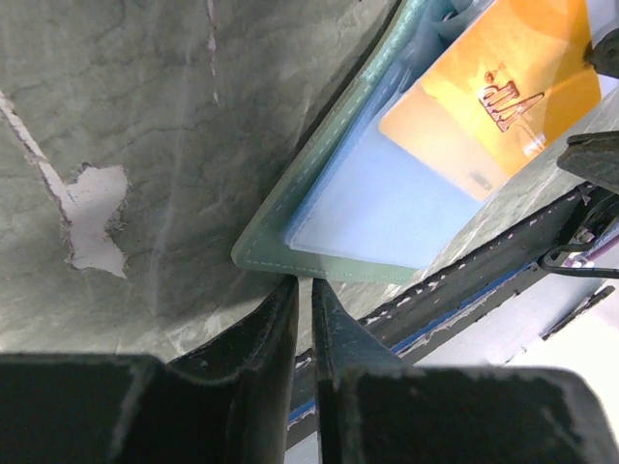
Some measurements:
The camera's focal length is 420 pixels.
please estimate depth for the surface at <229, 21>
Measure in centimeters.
8 centimeters
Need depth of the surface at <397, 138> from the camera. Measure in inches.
4 inches
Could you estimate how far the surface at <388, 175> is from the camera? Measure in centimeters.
12 centimeters
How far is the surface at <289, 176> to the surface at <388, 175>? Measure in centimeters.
3 centimeters
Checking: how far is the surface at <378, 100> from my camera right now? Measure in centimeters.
10 centimeters
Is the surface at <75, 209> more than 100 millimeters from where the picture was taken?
No
